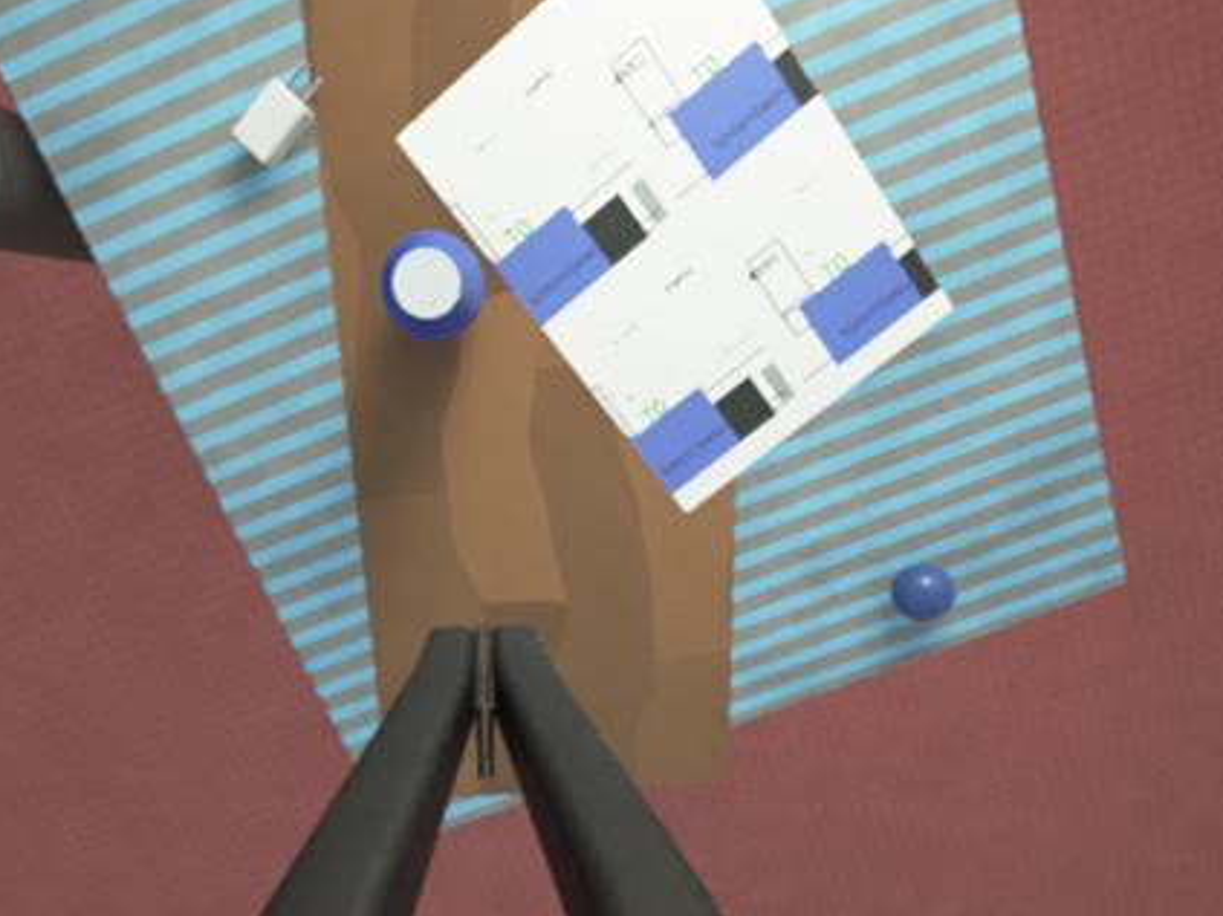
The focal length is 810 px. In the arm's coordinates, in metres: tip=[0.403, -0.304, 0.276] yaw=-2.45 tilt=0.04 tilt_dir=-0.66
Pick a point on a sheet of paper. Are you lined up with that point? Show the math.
Sheet of paper: pixel (677, 203)
Going straight down, the gripper lands at: (483, 424)
Error right in the picture ≈ 0.120 m
Error up in the picture ≈ 0.133 m
Picture right, in the arm's axes = (cos(yaw), sin(yaw)) = (cos(-2.45), sin(-2.45)) = (-0.770, -0.638)
Picture up, in the arm's axes = (-sin(yaw), cos(yaw)) = (0.638, -0.770)
Move = error right * picture right + error up * picture up = 0.120 * (-0.770, -0.638) + 0.133 * (0.638, -0.770) = (-0.008, -0.179) m
New position = tip + move = (0.403, -0.304) + (-0.008, -0.179) = (0.395, -0.483) m
Length of the move = sqrt((-0.008)^2 + (-0.179)^2) = 0.179 m
Lined up (within 0.02 m)? 0.179 >= 0.02, so no
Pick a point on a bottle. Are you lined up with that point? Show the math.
Bottle: pixel (432, 284)
Going straight down, the gripper lands at: (483, 424)
Error right in the picture ≈ -0.023 m
Error up in the picture ≈ 0.082 m
Picture right, in the arm's axes = (cos(yaw), sin(yaw)) = (cos(-2.45), sin(-2.45)) = (-0.770, -0.638)
Picture up, in the arm's axes = (-sin(yaw), cos(yaw)) = (0.638, -0.770)
Move = error right * picture right + error up * picture up = -0.023 * (-0.770, -0.638) + 0.082 * (0.638, -0.770) = (0.070, -0.048) m
New position = tip + move = (0.403, -0.304) + (0.070, -0.048) = (0.473, -0.352) m
Length of the move = sqrt(0.070^2 + (-0.048)^2) = 0.085 m
Lined up (within 0.02 m)? 0.085 >= 0.02, so no
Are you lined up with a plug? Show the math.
Plug: pixel (276, 119)
Going straight down, the gripper lands at: (483, 424)
Error right in the picture ≈ -0.115 m
Error up in the picture ≈ 0.177 m
Picture right, in the arm's axes = (cos(yaw), sin(yaw)) = (cos(-2.45), sin(-2.45)) = (-0.770, -0.638)
Picture up, in the arm's axes = (-sin(yaw), cos(yaw)) = (0.638, -0.770)
Move = error right * picture right + error up * picture up = -0.115 * (-0.770, -0.638) + 0.177 * (0.638, -0.770) = (0.201, -0.063) m
New position = tip + move = (0.403, -0.304) + (0.201, -0.063) = (0.604, -0.367) m
Length of the move = sqrt(0.201^2 + (-0.063)^2) = 0.211 m
Lined up (within 0.02 m)? 0.211 >= 0.02, so no
